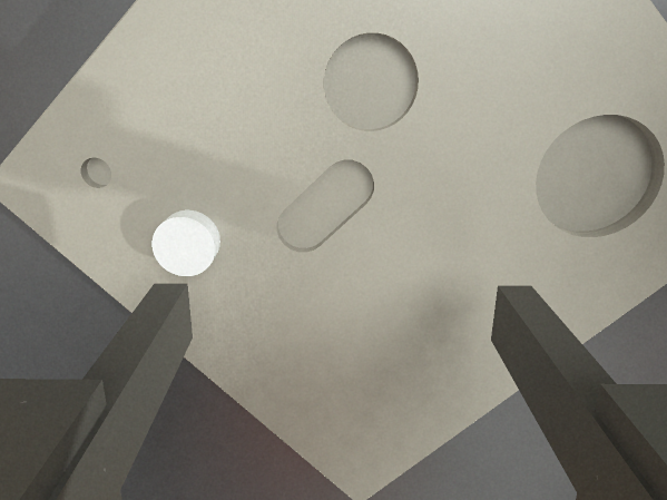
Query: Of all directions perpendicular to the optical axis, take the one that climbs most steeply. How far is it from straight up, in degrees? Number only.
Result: 70
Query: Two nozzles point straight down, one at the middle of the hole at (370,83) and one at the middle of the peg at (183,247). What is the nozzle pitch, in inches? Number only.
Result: 2.8
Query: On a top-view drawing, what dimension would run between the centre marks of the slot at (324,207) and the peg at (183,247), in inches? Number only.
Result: 1.7
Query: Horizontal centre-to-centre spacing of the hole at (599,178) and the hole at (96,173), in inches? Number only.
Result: 5.7
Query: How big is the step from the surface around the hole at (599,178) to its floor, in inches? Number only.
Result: 0.2
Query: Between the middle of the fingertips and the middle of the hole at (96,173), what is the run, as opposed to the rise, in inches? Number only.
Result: 3.0
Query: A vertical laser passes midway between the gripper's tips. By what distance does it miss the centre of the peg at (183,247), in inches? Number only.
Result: 1.8
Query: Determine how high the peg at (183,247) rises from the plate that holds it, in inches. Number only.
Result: 0.3
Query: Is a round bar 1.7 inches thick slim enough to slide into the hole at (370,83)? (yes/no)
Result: no
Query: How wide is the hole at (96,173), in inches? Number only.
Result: 0.4
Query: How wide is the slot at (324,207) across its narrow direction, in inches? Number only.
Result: 0.6
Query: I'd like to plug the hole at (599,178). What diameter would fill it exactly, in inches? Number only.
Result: 1.4
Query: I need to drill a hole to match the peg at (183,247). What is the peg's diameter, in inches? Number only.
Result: 0.7
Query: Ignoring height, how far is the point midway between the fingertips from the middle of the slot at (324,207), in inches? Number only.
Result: 0.8
